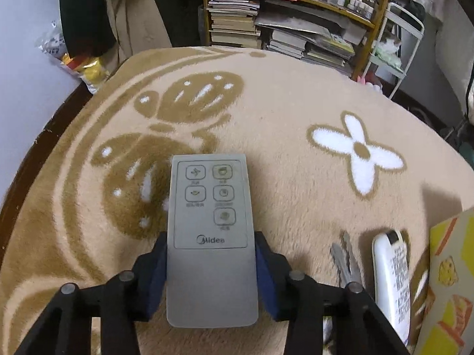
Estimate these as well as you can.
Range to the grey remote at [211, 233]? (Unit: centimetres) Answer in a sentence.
In this image, the depth of the grey remote at [211, 233] is roughly 11.4 centimetres.
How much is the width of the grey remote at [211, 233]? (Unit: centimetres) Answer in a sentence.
A gripper closing on the grey remote at [211, 233] needs an opening of about 5.0 centimetres.
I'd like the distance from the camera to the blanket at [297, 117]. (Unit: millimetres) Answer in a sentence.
Along the camera's viewing axis, the blanket at [297, 117] is 171 millimetres out.
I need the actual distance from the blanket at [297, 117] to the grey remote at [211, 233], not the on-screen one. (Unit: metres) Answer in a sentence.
The actual distance between the blanket at [297, 117] and the grey remote at [211, 233] is close to 0.134 metres.
